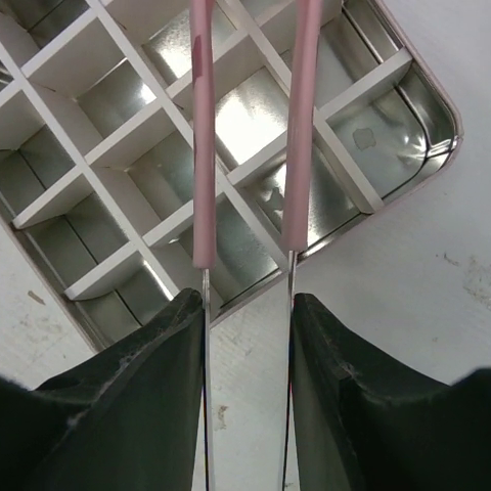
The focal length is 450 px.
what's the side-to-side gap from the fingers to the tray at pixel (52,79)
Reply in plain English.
Close to 0.090 meters to the left.

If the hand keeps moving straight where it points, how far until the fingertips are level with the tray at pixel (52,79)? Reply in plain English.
Close to 0.106 meters.

